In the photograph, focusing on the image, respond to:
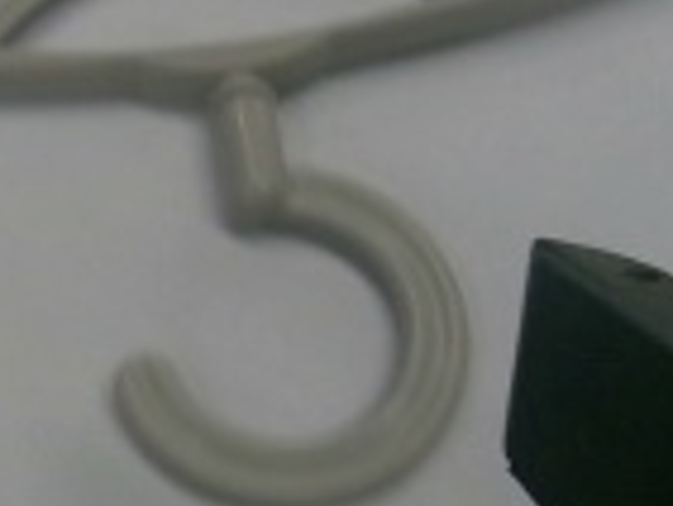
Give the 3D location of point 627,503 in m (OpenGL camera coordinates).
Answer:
(0.023, -0.020, -0.091)

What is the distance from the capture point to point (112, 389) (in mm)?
189

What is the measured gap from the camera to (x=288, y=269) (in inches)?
8.00

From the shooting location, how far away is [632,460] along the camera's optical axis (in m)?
0.091

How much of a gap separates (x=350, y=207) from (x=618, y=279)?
0.371ft

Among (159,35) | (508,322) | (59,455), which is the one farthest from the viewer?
(159,35)

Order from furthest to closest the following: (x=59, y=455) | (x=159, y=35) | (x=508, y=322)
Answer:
(x=159, y=35) > (x=508, y=322) > (x=59, y=455)

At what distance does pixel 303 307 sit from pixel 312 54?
58 millimetres

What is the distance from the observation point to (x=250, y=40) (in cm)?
22.5

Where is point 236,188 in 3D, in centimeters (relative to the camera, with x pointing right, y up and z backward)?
(-2.1, 1.3, -20.9)

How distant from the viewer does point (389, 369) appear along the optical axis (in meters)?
0.196

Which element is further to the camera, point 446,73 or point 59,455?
point 446,73

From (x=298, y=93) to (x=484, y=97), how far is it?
1.49 inches

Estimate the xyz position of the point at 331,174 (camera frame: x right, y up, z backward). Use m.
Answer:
(-0.002, 0.016, -0.214)

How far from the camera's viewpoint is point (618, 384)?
0.304 ft

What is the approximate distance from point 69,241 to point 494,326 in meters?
0.082

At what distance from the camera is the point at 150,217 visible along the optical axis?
0.206m

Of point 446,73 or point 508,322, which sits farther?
point 446,73

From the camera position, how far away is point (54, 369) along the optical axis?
189mm

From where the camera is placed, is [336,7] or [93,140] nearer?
[93,140]

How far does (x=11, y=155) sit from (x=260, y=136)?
0.052 m

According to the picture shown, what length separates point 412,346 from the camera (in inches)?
7.80
